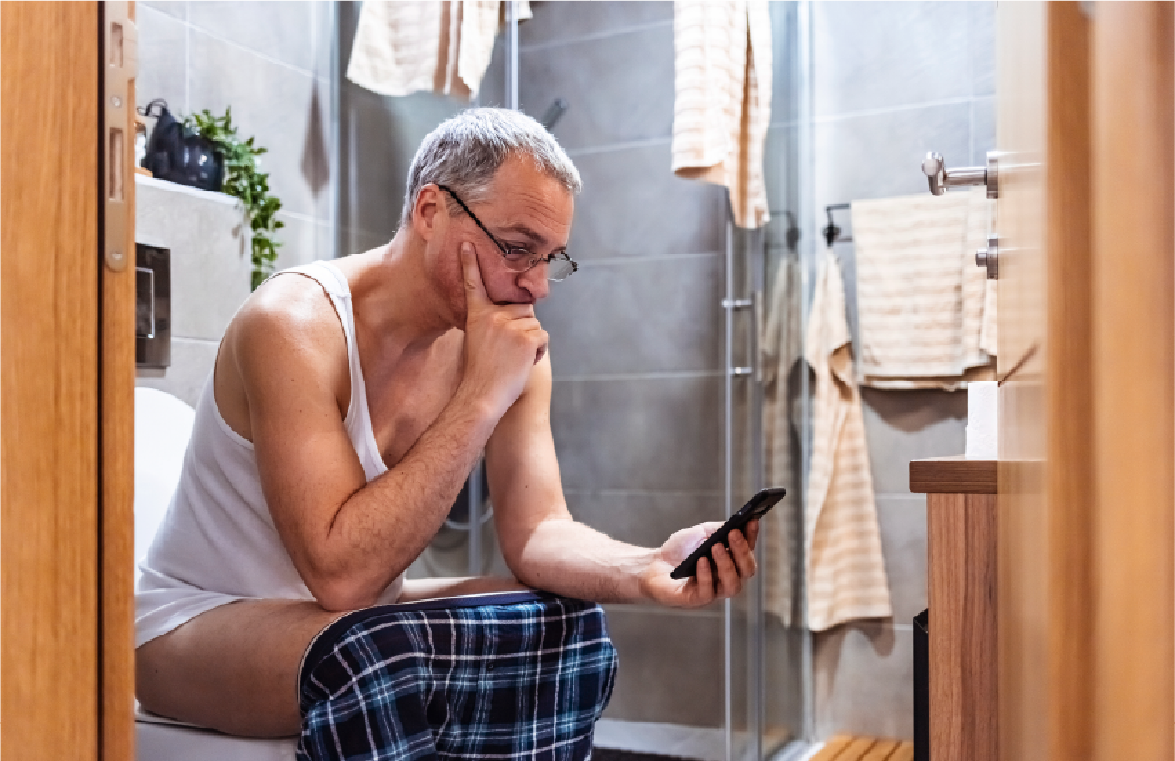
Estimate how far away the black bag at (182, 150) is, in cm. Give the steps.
Endpoints: (144, 113), (222, 184)
Actual size ≈ 18.8 cm
Size in pixels = √((222 − 144)² + (184 − 113)²) = 105 px
Focal length ≈ 1030 px
Distance from the camera = focal length × actual size / size in pixels = 1030 × 18.8 / 105 = 184.4 cm
